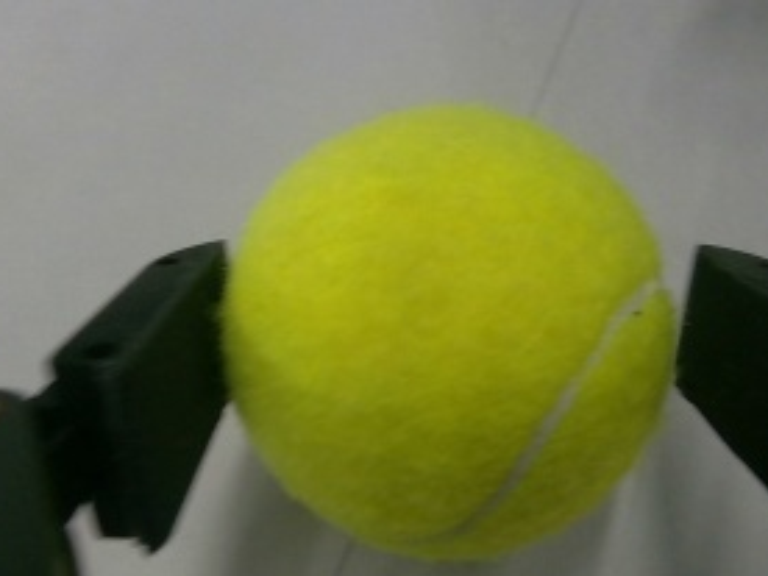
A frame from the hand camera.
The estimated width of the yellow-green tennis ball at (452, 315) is 5.4 cm.
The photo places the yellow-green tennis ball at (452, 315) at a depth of 6.4 cm.
